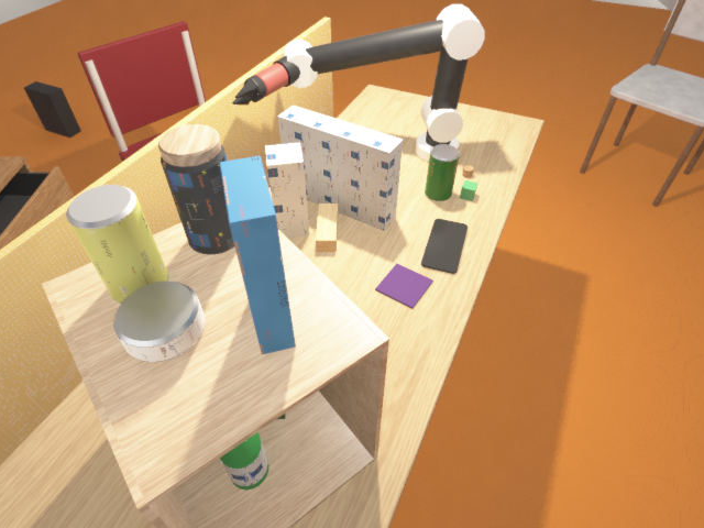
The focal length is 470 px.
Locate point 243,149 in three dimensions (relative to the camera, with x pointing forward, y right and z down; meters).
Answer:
(1.280, -0.296, -0.314)

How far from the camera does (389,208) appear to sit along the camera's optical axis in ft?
3.43

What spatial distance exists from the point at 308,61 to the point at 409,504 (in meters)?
1.27

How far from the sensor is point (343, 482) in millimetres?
688

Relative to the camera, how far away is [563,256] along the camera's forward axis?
2117 mm

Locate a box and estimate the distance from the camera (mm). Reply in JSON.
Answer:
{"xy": [259, 251], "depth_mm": 377}

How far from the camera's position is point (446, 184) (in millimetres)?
1105

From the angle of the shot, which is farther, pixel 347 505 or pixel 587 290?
pixel 587 290

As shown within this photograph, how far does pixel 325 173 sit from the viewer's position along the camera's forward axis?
3.464 ft

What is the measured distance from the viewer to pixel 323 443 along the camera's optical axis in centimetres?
72.7

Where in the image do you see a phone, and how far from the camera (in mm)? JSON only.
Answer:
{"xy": [444, 245], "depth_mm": 1028}

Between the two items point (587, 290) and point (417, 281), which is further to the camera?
point (587, 290)

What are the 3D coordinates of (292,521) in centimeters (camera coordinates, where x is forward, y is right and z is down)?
(65.1, -8.3, 35.6)

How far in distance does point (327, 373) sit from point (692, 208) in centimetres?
255.0

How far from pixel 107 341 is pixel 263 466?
30.2 cm

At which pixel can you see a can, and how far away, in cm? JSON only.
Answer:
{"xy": [117, 239], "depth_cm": 45.3}

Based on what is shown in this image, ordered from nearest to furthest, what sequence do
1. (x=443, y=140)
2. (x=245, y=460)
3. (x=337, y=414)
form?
1. (x=245, y=460)
2. (x=337, y=414)
3. (x=443, y=140)

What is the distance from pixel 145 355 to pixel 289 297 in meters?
0.16

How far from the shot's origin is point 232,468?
620mm

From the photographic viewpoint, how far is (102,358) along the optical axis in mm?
475
